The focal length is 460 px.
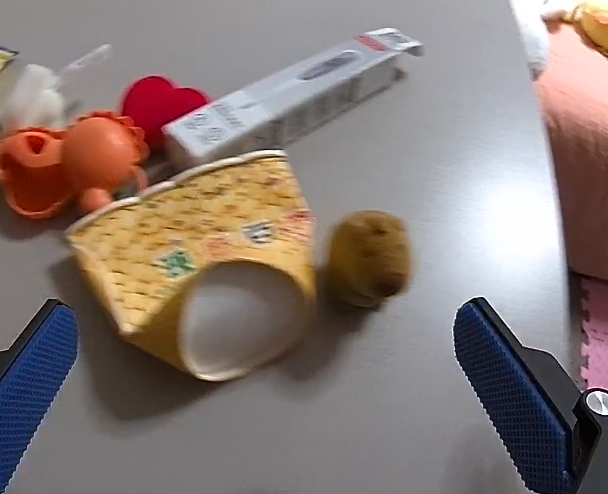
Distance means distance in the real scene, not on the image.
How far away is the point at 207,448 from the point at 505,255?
0.16 metres

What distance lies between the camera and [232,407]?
16.2 cm

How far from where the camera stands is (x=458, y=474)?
0.15 metres

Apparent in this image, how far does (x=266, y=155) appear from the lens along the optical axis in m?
0.20

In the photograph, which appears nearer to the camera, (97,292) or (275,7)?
(97,292)

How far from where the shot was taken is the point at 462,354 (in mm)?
111

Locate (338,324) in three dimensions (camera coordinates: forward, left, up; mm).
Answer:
(184, -14, -31)

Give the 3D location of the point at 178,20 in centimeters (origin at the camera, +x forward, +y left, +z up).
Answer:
(29.4, 8.9, 16.2)

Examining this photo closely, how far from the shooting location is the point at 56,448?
142mm

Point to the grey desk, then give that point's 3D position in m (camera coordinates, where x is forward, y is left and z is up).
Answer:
(265, 456), at (0.153, 0.012, -0.075)

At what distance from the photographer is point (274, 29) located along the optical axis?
0.30 metres

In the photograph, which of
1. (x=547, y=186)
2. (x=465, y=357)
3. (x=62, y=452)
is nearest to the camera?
(x=465, y=357)

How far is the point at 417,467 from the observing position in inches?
6.11

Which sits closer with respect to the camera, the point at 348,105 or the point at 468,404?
the point at 468,404

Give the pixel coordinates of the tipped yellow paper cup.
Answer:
[207,262]

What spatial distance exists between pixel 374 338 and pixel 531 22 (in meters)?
0.83

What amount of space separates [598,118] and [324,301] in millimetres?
872

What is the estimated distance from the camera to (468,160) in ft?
0.79

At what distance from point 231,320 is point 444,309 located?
0.10 meters
